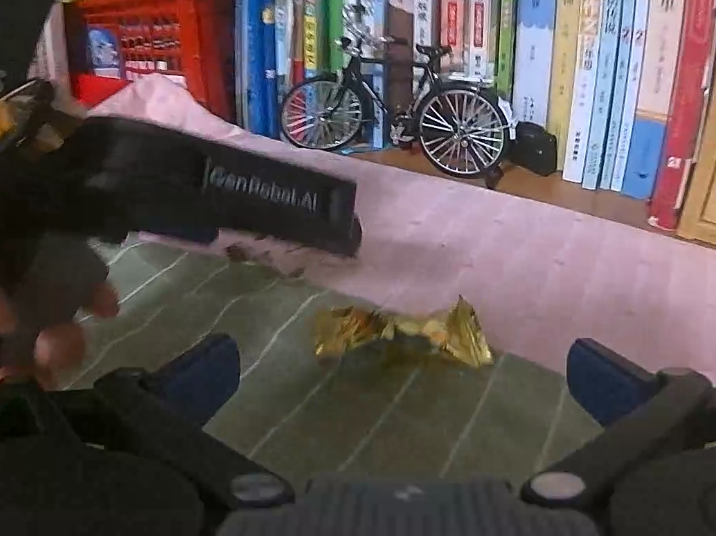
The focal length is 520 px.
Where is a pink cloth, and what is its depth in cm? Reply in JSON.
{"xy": [547, 274], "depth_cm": 25.8}
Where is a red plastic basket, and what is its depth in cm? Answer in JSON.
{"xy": [174, 28], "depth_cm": 38.2}
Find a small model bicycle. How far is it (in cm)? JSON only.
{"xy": [458, 122], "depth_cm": 35.3}
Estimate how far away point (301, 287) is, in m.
0.243
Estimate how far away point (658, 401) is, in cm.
7.4
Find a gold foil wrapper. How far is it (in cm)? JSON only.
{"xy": [455, 334], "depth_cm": 20.1}
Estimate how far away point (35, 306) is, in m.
0.125
